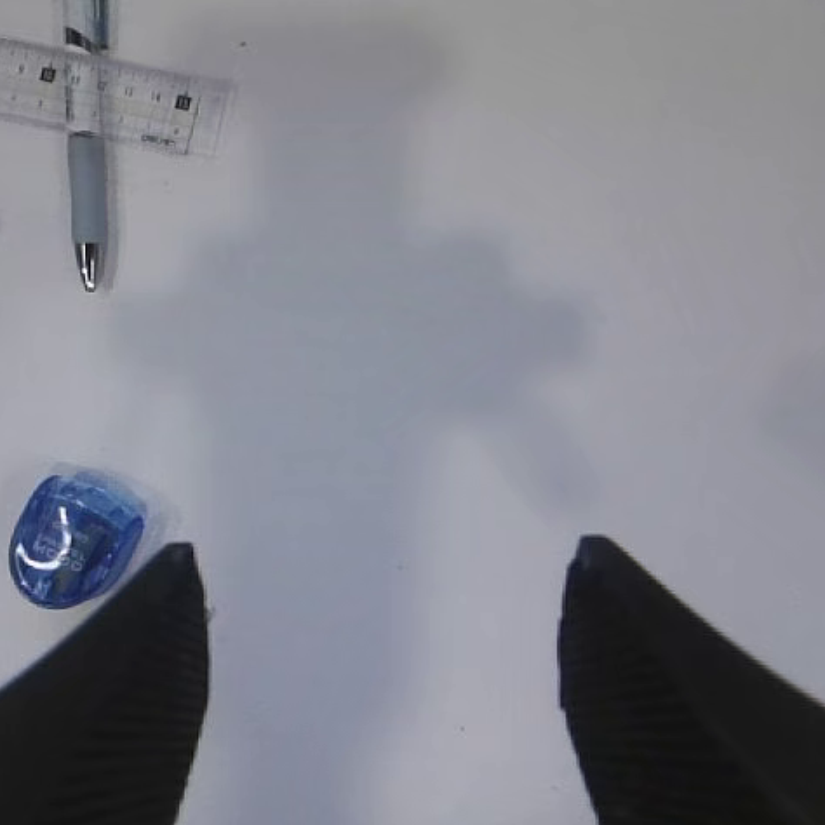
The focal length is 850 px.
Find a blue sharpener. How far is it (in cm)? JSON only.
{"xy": [79, 538], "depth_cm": 28.3}
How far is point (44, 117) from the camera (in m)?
0.312
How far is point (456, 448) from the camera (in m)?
0.298
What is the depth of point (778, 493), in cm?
29.2
